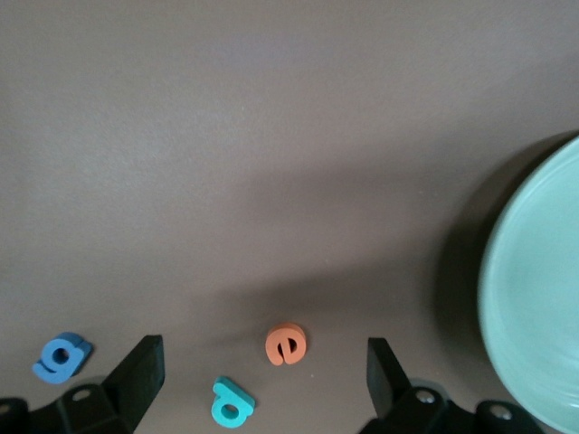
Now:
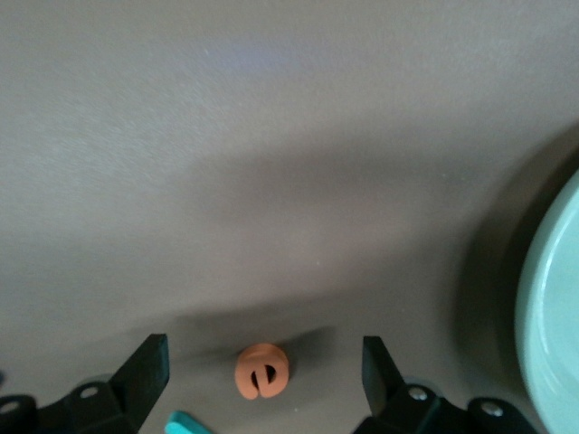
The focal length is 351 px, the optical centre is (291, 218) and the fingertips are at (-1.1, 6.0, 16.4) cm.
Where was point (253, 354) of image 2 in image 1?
[278, 329]
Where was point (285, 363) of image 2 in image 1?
[303, 337]
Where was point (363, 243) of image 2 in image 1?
[361, 245]
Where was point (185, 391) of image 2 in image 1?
[227, 358]
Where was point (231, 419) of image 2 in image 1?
[262, 381]
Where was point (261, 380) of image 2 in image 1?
[285, 350]
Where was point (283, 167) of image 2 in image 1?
[293, 183]
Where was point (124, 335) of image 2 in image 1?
[172, 317]
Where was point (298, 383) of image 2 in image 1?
[314, 354]
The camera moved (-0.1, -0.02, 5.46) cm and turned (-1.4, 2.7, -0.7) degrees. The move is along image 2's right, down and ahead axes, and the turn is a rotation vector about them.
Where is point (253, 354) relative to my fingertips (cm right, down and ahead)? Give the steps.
Match in image 1: (278, 329)
Lens distortion: small
With the camera's turn undone = (278, 329) rotated by (1.4, -2.7, 0.7) degrees = (260, 320)
Disparity in y = 320 - 354 = -34 px
Pixels from centre = 320 - 218 = 102 px
Depth = (focal length · move down - pixels from centre · move ahead) / disparity = (351 · (-0.02) - 102 · 5.46) / (-34) = (-7.02 - 556.92) / (-34) = -563.94 / (-34) = 16.6 cm
Right of the camera = (x - centre x) · depth / focal length = (253 - 291) · 16.6 / 351 = -1.8 cm
Down from the camera = (y - centre y) · depth / focal length = (354 - 218) · 16.6 / 351 = 6.4 cm
Offset = (right, down, depth) - fingertips = (-1.8, 6.4, 16.6) - (-1.1, 6.0, 16.4) = (-0.7, 0.4, 0.2) cm
If I closed now, would that point be between the fingertips? yes
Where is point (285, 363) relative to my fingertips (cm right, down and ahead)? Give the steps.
Match in image 1: (303, 337)
Lens distortion: small
With the camera's turn undone = (303, 337) rotated by (1.4, -2.7, 0.7) degrees = (285, 328)
Disparity in y = 328 - 363 = -35 px
Pixels from centre = 328 - 218 = 110 px
Depth = (focal length · move down - pixels from centre · move ahead) / disparity = (351 · (-0.02) - 110 · 5.46) / (-35) = (-7.02 - 600.6) / (-35) = -607.62 / (-35) = 17.4 cm
Right of the camera = (x - centre x) · depth / focal length = (285 - 291) · 17.4 / 351 = -0.3 cm
Down from the camera = (y - centre y) · depth / focal length = (363 - 218) · 17.4 / 351 = 7.2 cm
Offset = (right, down, depth) - fingertips = (-0.3, 7.2, 17.4) - (-1.1, 6.0, 16.4) = (0.8, 1.2, 1.0) cm
If I closed now, would that point be between the fingertips? maybe
